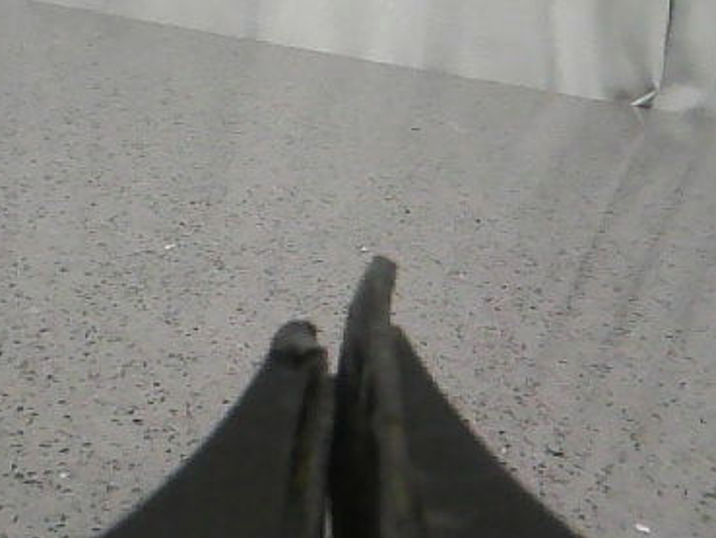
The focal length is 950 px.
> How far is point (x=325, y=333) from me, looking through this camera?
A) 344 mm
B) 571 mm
A
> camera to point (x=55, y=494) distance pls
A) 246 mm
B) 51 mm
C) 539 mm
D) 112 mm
A
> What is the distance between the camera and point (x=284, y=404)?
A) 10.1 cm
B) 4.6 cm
A
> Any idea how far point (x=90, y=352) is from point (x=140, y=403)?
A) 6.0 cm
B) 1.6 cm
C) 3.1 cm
C
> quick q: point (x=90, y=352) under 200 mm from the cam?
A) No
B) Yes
A
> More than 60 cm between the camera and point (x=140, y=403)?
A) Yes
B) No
B
